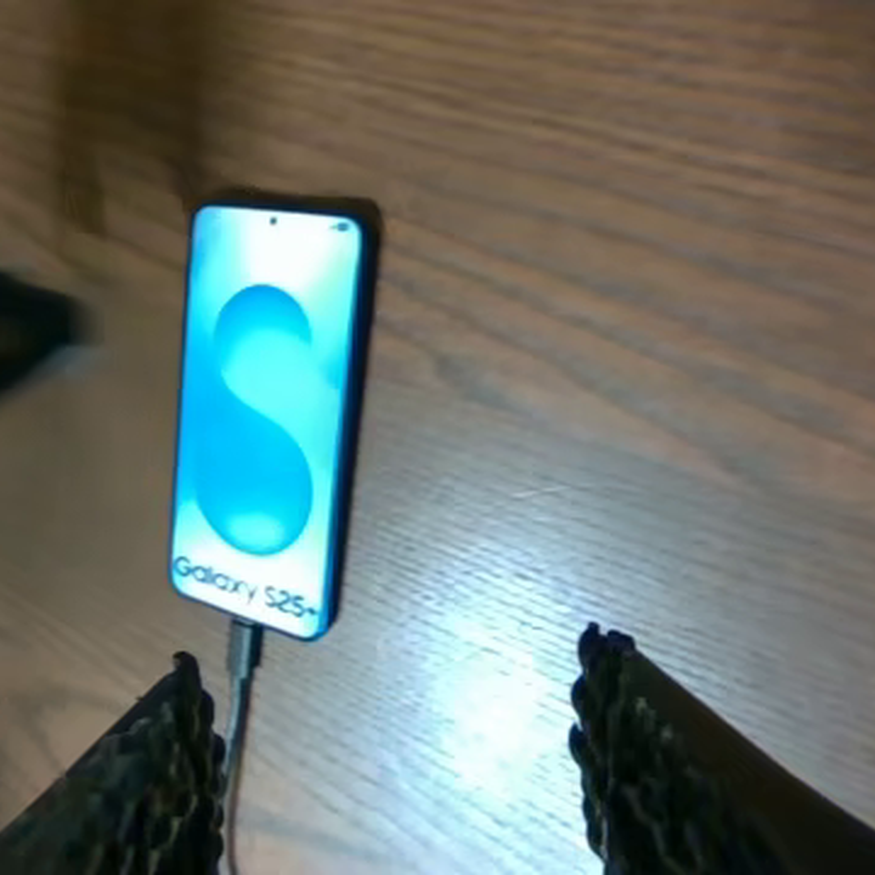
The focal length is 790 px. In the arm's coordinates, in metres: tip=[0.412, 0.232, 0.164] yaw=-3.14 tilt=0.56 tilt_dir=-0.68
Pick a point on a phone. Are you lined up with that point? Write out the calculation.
Phone: pixel (283, 263)
Going straight down, the gripper lands at: (608, 503)
Offset right in the image ≈ -0.112 m
Offset up in the image ≈ 0.078 m
Image right, in the arm's axes = (cos(yaw), sin(yaw)) = (cos(-3.14), sin(-3.14)) = (-1.000, -0.002)
Image up, in the arm's axes = (-sin(yaw), cos(yaw)) = (0.002, -1.000)
Move = offset right × image right + offset up × image up = -0.112 × (-1.000, -0.002) + 0.078 × (0.002, -1.000) = (0.112, -0.078) m
Goal = tip + move = (0.412, 0.232) + (0.112, -0.078) = (0.524, 0.154) m
Distance to move = √(0.112² + (-0.078)²) = 0.136 m
Lined up (within 0.02 m)? 0.136 ≥ 0.02, so no
